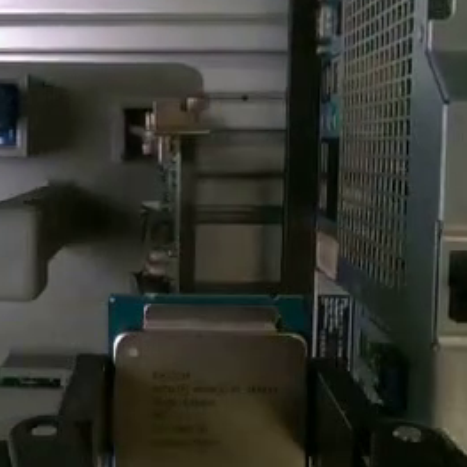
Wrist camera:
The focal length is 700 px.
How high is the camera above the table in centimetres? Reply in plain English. It's 35.8 cm up.
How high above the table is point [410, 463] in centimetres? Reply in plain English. Its height is 26.3 cm.
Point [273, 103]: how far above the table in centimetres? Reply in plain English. Its height is 0.0 cm.
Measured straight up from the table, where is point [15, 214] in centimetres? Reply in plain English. It's 14.4 cm up.
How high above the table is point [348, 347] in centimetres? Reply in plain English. It's 1.8 cm up.
